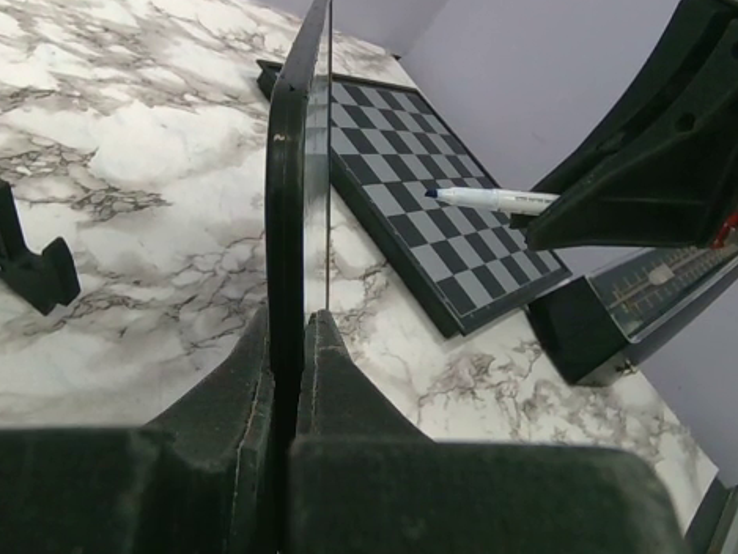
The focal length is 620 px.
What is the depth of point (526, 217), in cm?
28.7
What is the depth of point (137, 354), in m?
0.314
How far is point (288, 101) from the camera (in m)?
0.100
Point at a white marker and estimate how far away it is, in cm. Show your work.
Position in the image: (513, 202)
Edges: (427, 193), (549, 205)
Size in the image = sqrt((549 - 427)**2 + (205 - 193)**2) = 123 px
Real size ~ 5.8 cm
Depth = focal length * real size / size in the image = 620 * 5.8 / 123 = 29.2 cm
